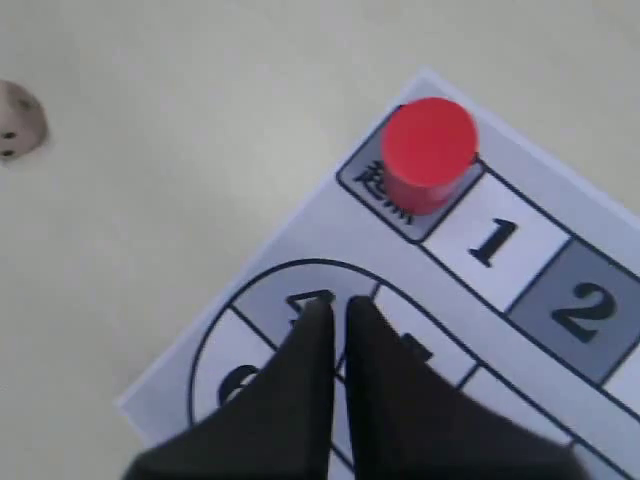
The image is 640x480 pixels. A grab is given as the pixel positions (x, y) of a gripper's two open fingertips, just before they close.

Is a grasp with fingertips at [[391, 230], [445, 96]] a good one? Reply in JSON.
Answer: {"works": true}

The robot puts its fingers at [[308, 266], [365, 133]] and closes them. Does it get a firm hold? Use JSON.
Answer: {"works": false, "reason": "slips"}

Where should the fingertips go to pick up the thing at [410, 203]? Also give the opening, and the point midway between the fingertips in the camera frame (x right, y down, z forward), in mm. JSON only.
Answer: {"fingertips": [[358, 156], [492, 177]], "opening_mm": 55, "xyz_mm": [44, -22, 206]}

